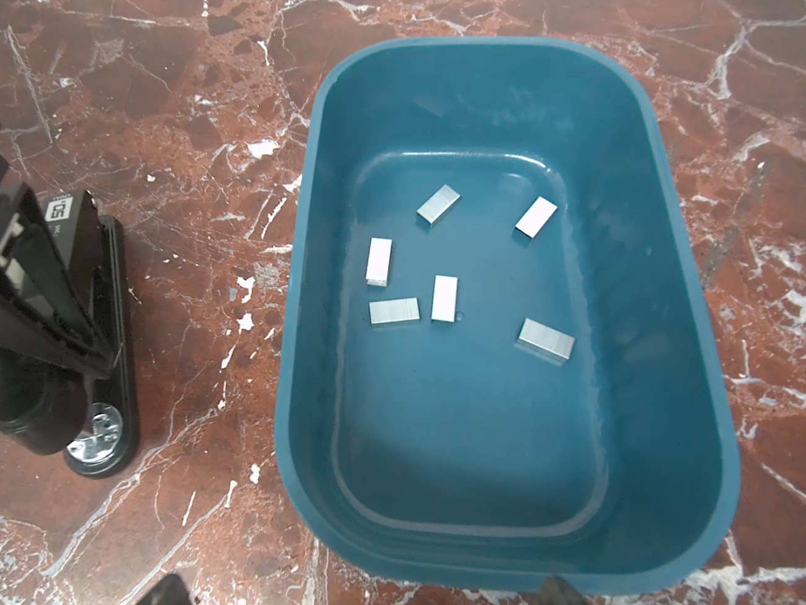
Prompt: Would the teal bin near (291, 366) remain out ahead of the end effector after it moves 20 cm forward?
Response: no

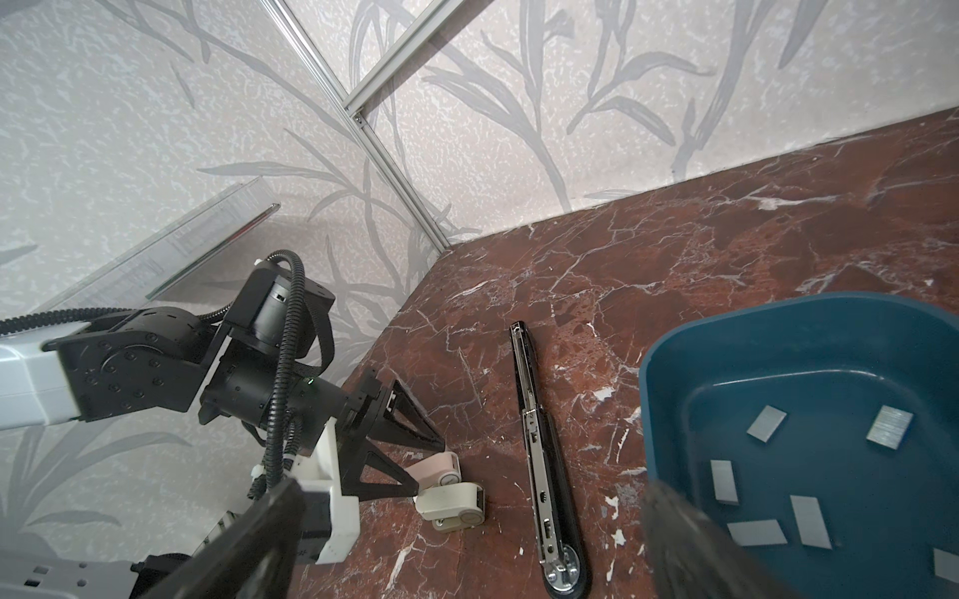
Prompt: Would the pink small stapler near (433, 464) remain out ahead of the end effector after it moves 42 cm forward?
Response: no

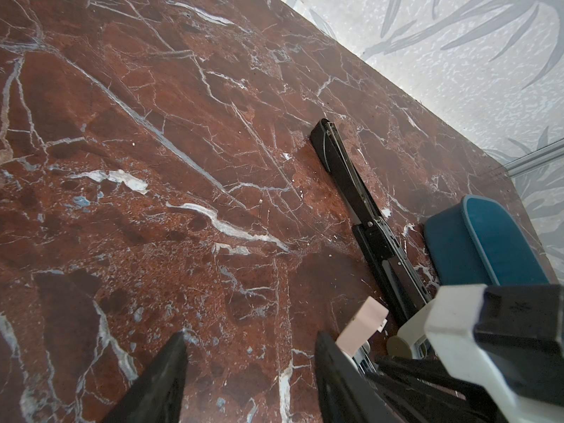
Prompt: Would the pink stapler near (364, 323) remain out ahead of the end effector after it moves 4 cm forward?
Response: yes

